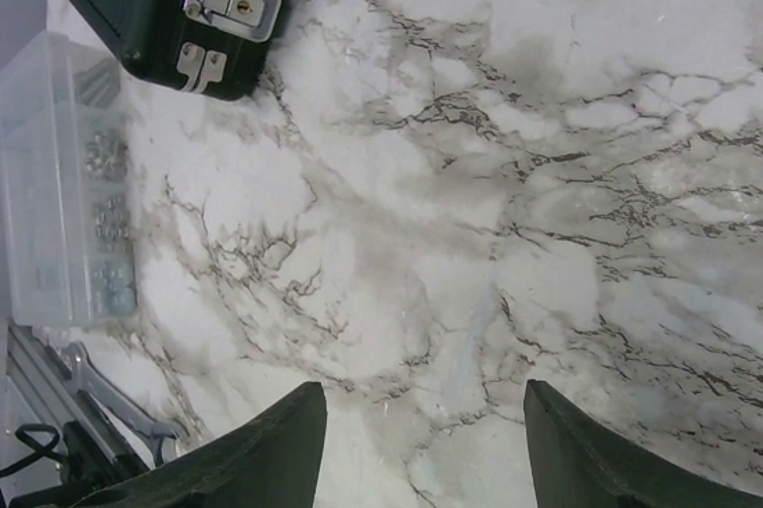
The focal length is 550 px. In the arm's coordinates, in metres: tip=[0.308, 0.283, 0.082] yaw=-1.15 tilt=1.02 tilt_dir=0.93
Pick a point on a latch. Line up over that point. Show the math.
Latch: pixel (241, 11)
Spot straight below the gripper: (542, 369)
Gap right in the image ≈ -0.132 m
Gap up in the image ≈ 0.161 m
Image right, in the arm's axes = (cos(yaw), sin(yaw)) = (cos(-1.15), sin(-1.15)) = (0.408, -0.913)
Image up, in the arm's axes = (-sin(yaw), cos(yaw)) = (0.913, 0.408)
Move = gap right * image right + gap up * image up = -0.132 * (0.408, -0.913) + 0.161 * (0.913, 0.408) = (0.093, 0.186) m
Goal = tip + move = (0.308, 0.283) + (0.093, 0.186) = (0.401, 0.469) m
Distance to move = sqrt(0.093^2 + 0.186^2) = 0.208 m
Lined up already (within 0.02 m)? 0.208 >= 0.02, so no
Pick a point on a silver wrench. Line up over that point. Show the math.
Silver wrench: pixel (158, 433)
Spot straight below the gripper: (542, 369)
Gap right in the image ≈ -0.303 m
Gap up in the image ≈ -0.065 m
Image right, in the arm's axes = (cos(yaw), sin(yaw)) = (cos(-1.15), sin(-1.15)) = (0.408, -0.913)
Image up, in the arm's axes = (-sin(yaw), cos(yaw)) = (0.913, 0.408)
Move = gap right * image right + gap up * image up = -0.303 * (0.408, -0.913) + (-0.065) * (0.913, 0.408) = (-0.183, 0.250) m
Goal = tip + move = (0.308, 0.283) + (-0.183, 0.250) = (0.125, 0.533) m
Distance to move = sqrt((-0.183)^2 + 0.250^2) = 0.310 m
Lined up already (within 0.02 m)? 0.310 >= 0.02, so no
